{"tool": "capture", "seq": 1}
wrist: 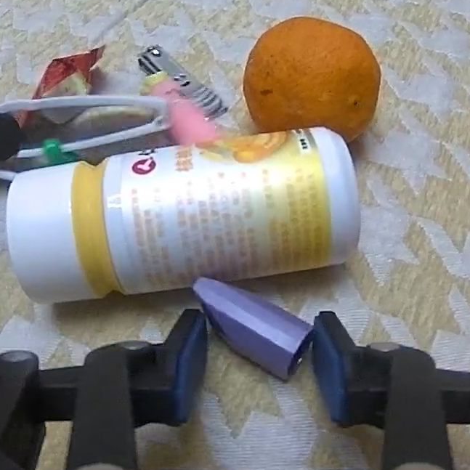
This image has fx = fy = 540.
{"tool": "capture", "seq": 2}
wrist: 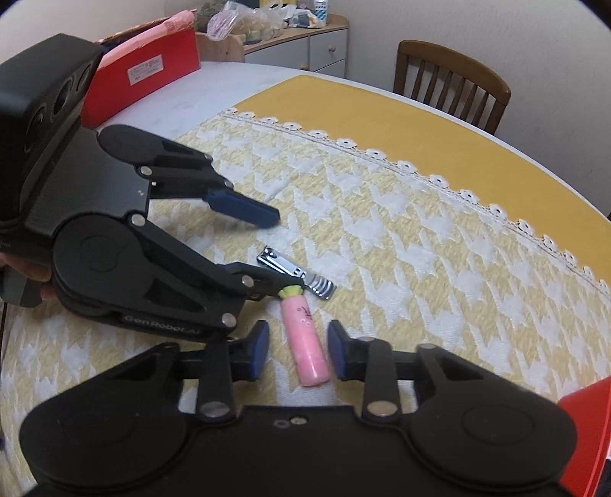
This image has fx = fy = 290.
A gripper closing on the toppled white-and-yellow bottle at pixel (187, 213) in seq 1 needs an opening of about forty-two millimetres.
